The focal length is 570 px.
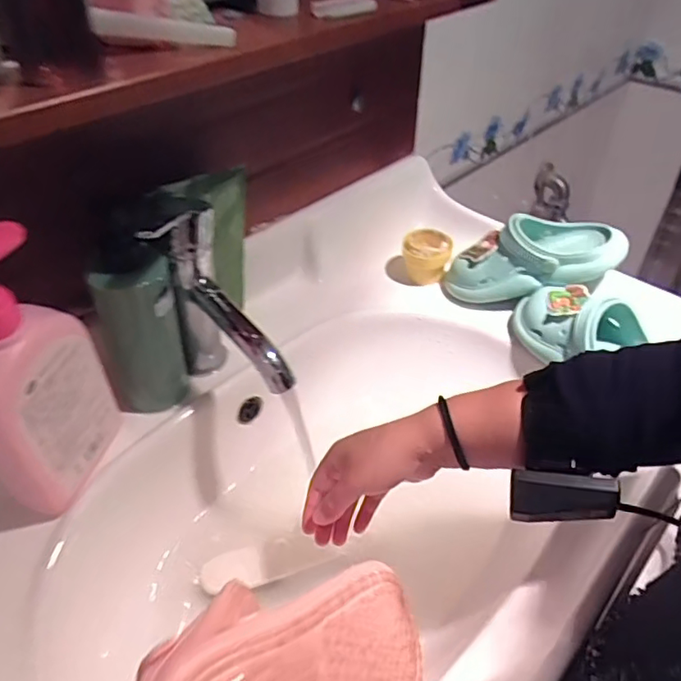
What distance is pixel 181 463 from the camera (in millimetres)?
541

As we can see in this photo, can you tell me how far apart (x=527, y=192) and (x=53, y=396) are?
3.763 feet

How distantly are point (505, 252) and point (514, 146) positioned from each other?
0.561m

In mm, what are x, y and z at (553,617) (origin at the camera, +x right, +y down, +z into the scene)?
(151, 196, 401)

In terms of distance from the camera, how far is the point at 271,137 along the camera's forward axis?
0.658 metres

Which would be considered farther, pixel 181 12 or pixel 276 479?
pixel 276 479

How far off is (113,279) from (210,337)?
0.142 metres

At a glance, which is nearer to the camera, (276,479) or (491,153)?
(276,479)

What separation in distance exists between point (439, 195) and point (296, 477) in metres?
0.429

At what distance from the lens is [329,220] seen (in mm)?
692

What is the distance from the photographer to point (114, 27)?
1.148ft

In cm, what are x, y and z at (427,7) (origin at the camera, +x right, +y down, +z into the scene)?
(8.2, -31.3, 53.4)

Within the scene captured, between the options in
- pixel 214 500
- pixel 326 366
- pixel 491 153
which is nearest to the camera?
pixel 214 500

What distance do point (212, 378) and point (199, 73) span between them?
0.982 feet

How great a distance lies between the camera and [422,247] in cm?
70.2

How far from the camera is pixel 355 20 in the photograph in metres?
0.451

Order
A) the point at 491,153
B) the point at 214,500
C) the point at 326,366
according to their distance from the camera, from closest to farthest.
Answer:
1. the point at 214,500
2. the point at 326,366
3. the point at 491,153

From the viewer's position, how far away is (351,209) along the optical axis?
2.332 feet

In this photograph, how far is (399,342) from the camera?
67.6cm

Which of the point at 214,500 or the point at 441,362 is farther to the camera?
the point at 441,362

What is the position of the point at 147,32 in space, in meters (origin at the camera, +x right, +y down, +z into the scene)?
(-0.123, -0.196, 0.360)

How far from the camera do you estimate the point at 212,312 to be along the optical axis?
1.564 ft

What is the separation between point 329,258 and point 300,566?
35.1cm
